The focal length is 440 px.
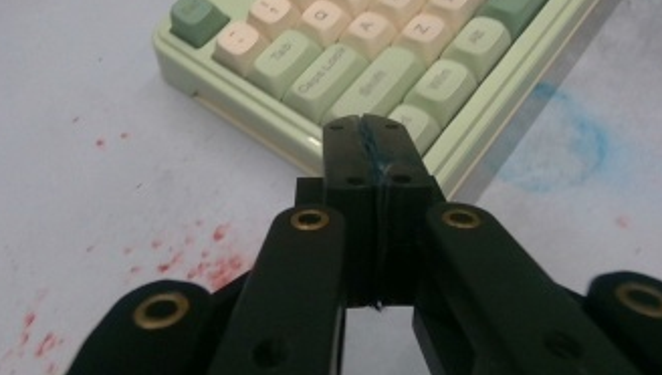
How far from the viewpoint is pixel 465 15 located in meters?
0.16

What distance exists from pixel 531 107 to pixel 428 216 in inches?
4.59

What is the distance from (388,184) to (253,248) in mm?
95

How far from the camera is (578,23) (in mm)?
176

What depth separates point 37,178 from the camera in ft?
0.67

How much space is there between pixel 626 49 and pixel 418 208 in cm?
14.9

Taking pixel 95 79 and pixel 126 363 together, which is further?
pixel 95 79

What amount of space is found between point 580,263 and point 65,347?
0.18m

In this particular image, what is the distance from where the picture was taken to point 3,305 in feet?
0.57

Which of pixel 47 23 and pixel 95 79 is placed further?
pixel 47 23

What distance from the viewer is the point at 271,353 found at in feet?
0.18

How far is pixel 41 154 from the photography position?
8.27 inches

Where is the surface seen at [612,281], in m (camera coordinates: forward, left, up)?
(0.064, -0.042, -0.014)

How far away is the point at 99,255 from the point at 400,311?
122mm

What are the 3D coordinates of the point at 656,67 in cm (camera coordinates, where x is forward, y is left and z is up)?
(16.9, -12.8, 4.7)

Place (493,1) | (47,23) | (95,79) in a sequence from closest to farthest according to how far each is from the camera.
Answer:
(493,1) → (95,79) → (47,23)

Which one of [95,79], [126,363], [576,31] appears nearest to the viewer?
[126,363]

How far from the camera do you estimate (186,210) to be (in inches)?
7.09

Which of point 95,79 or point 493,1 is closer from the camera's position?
point 493,1

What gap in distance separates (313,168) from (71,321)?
0.355ft

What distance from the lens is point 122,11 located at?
0.25m

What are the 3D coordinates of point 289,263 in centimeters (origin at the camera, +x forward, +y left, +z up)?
(6.8, 0.6, -1.2)

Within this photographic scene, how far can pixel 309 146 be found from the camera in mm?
156
